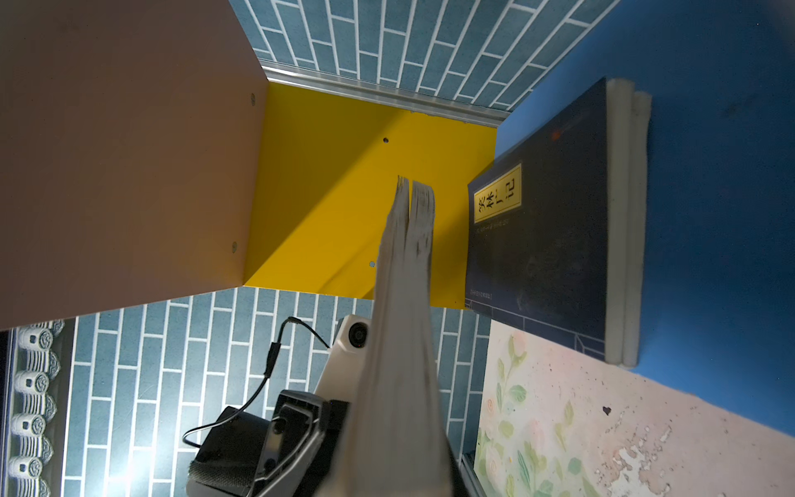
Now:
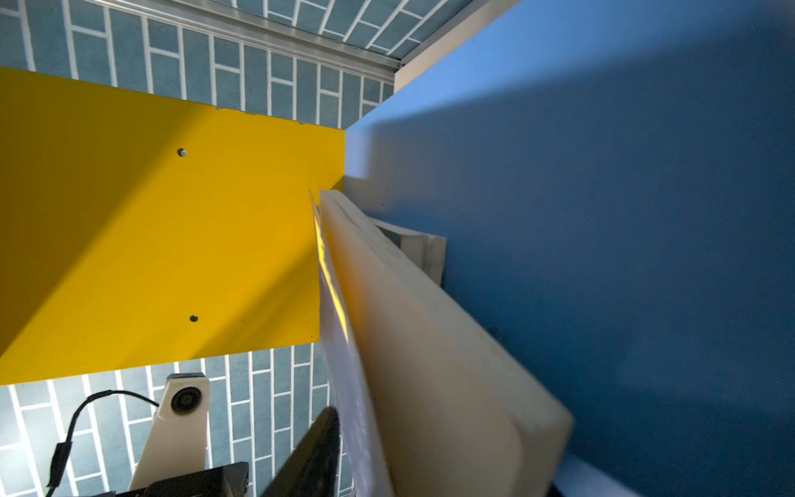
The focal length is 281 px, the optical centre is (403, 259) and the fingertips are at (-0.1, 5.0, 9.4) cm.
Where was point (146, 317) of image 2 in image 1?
[344, 255]
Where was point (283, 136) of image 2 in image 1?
[452, 134]
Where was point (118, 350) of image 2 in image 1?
[323, 277]
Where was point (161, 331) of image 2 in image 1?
[351, 268]
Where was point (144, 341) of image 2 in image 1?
[339, 273]
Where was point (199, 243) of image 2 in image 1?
[385, 205]
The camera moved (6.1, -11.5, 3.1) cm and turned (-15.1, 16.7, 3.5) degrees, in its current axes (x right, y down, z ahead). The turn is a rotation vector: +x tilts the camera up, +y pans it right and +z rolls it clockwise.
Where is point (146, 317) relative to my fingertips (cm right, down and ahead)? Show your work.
Match in image 1: (344, 255)
Lens distortion: small
Without the rotation = (344, 255) rotated by (15.1, -16.7, -3.5) degrees = (242, 180)
Shift in y = 180 - 317 = -137 px
Pixels from centre = 180 - 259 = -79 px
Depth = (focal length × move down - pixels from centre × move ahead) / shift = (281 × (-11.5) - (-79) × 3.1) / (-137) = (-3231.5 - (-244.9)) / (-137) = -2986.6 / (-137) = 21.8 cm
Right of the camera ≈ -20.0 cm
Down from the camera ≈ 4.2 cm
Offset = (right, down, depth) - fingertips = (-20.0, 4.2, 21.8) - (-0.1, 5.0, 9.4) = (-19.9, -0.8, 12.4) cm
Between the fingers? no
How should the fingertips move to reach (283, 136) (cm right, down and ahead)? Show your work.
Match in image 1: (452, 134)
Lens distortion: small
Without the rotation = (452, 134) rotated by (15.1, -16.7, -3.5) degrees = (359, 31)
Shift in y = 31 - 136 = -105 px
Pixels from centre = 31 - 259 = -228 px
Depth = (focal length × move down - pixels from centre × move ahead) / shift = (281 × (-11.5) - (-228) × 3.1) / (-105) = (-3231.5 - (-706.8)) / (-105) = -2524.7 / (-105) = 24.0 cm
Right of the camera ≈ -10.2 cm
Down from the camera ≈ -9.8 cm
Offset = (right, down, depth) - fingertips = (-10.2, -9.8, 24.0) - (-0.1, 5.0, 9.4) = (-10.1, -14.8, 14.6) cm
Between the fingers? no
